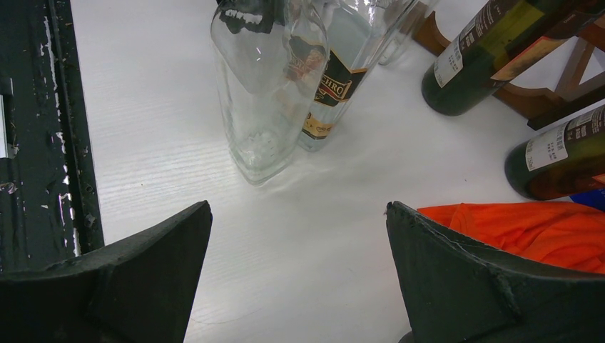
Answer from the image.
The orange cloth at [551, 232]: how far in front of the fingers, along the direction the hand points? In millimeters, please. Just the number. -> 72
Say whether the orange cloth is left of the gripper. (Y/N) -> N
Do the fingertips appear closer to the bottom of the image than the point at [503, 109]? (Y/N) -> Y
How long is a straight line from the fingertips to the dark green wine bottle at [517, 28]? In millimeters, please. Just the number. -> 260
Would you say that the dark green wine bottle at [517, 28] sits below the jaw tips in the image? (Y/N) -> N
